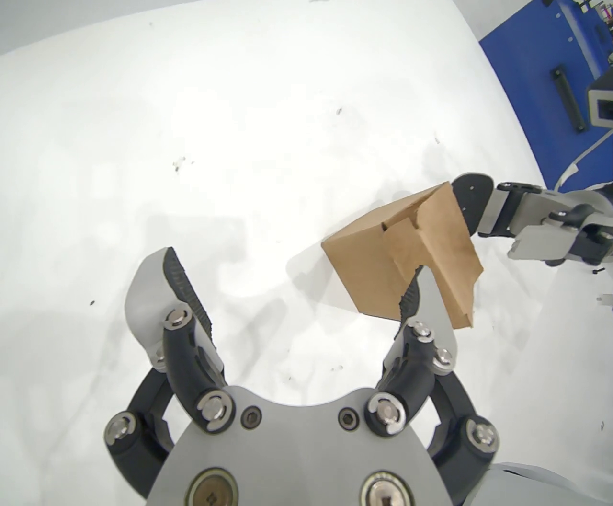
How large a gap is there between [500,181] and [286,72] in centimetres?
38.7

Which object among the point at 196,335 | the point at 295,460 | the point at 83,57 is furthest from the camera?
the point at 83,57

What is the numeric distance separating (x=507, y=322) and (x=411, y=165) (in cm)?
28.9

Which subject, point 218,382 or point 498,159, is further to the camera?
point 498,159

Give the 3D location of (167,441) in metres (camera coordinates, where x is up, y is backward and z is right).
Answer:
(-0.060, -0.071, -0.043)

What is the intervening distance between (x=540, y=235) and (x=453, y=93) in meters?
0.309

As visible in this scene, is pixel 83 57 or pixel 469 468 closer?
pixel 469 468

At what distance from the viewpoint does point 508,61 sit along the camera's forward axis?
1.408ft

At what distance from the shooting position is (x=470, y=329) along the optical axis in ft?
0.975

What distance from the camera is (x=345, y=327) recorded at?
22.0 centimetres

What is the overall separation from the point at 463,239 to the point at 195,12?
30.1 centimetres

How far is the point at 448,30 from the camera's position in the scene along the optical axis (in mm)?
359

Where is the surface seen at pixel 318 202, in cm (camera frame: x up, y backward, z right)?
(5.4, -22.2, 2.0)

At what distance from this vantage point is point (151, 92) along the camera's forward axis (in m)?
0.171

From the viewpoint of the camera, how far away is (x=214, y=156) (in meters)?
0.187

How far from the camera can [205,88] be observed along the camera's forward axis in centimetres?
18.9

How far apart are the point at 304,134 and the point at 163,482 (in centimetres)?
25.0

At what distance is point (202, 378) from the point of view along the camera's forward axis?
6.5cm

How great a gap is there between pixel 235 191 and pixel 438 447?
19.4cm

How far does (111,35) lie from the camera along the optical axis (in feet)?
0.532

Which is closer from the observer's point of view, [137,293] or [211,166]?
[137,293]

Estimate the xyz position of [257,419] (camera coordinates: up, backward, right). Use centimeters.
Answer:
(-4.2, -5.9, -1.1)

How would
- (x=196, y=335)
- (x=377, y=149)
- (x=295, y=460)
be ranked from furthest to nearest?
(x=377, y=149), (x=196, y=335), (x=295, y=460)
